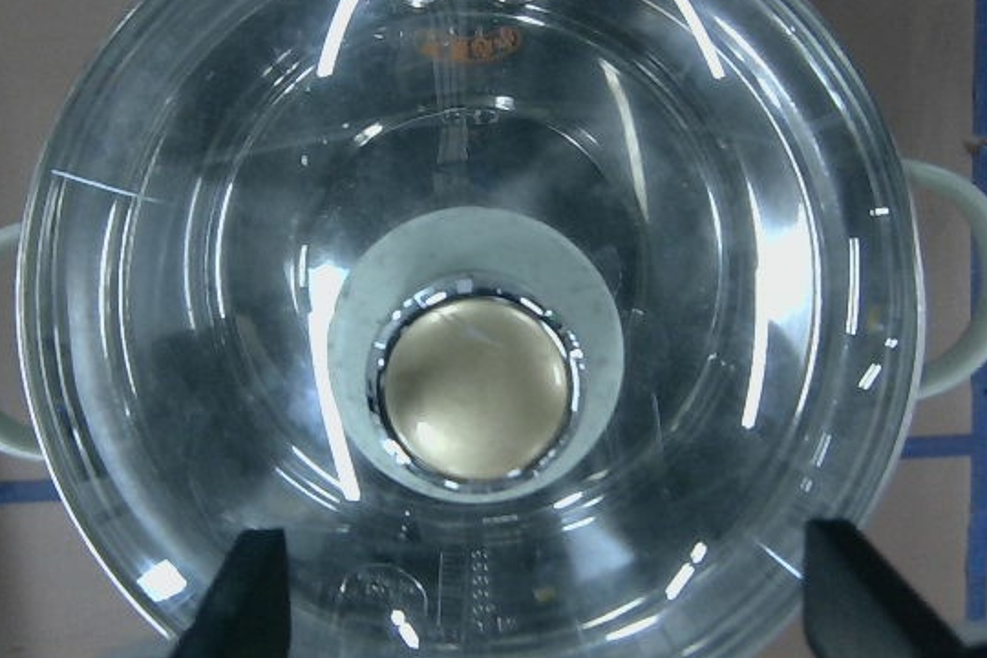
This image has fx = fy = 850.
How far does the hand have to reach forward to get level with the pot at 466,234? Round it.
Around 4 centimetres
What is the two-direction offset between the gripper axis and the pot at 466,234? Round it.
1 centimetre to the left and 5 centimetres up
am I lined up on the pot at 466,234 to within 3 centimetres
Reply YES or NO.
NO
